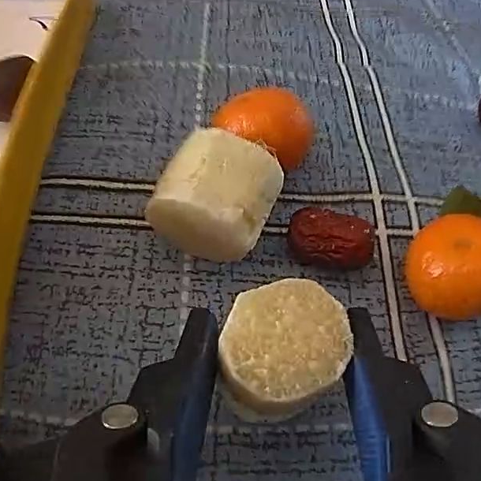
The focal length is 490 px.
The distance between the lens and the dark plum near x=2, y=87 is 16cm.
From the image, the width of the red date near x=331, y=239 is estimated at 2cm.
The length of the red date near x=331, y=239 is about 3cm.
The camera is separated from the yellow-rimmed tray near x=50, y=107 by 16cm.
